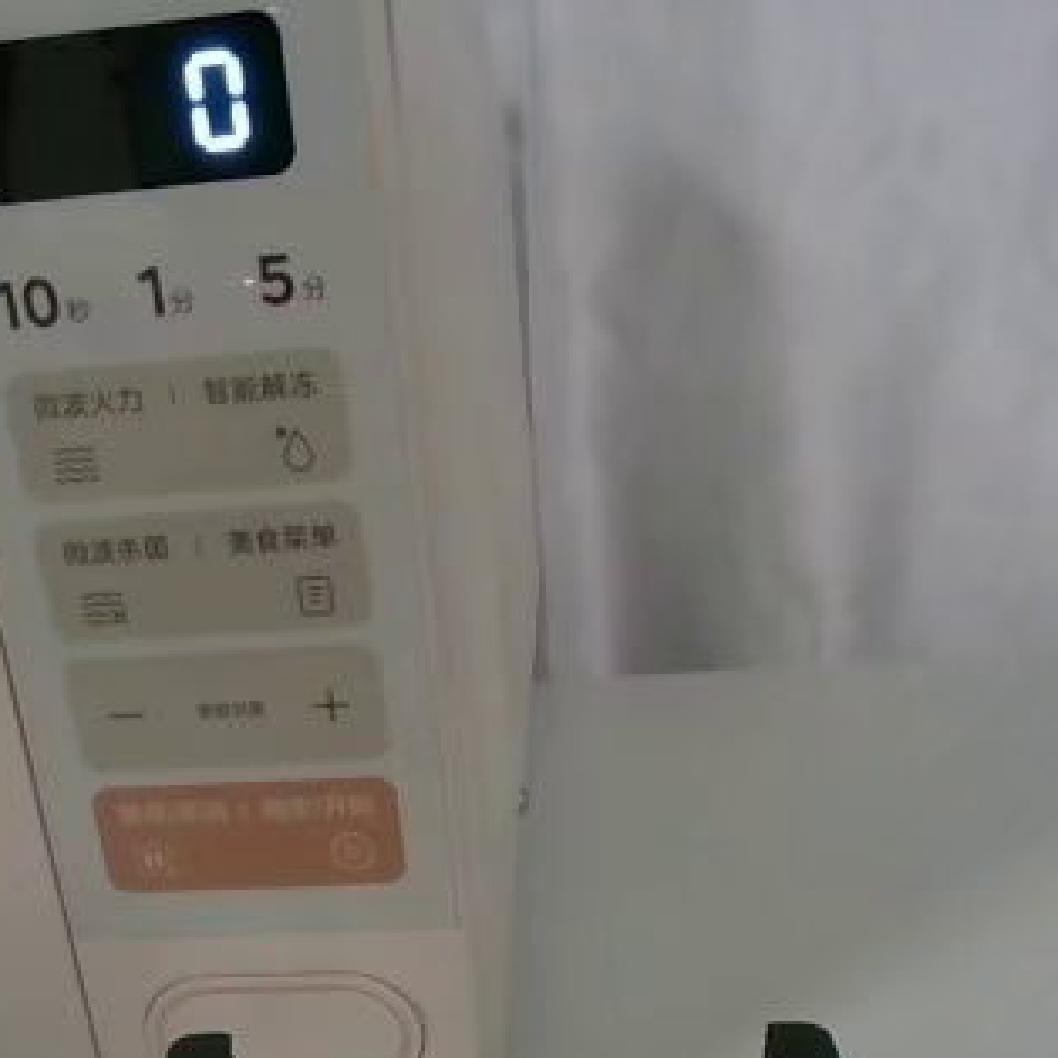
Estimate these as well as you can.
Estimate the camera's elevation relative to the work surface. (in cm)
21.5
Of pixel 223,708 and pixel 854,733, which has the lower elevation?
pixel 854,733
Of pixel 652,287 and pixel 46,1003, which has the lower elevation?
pixel 46,1003
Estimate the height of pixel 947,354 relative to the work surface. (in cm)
9.9
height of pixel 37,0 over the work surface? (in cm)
23.4
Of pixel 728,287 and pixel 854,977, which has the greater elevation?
pixel 728,287
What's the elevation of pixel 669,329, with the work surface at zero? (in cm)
11.7
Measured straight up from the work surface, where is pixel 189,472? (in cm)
15.9
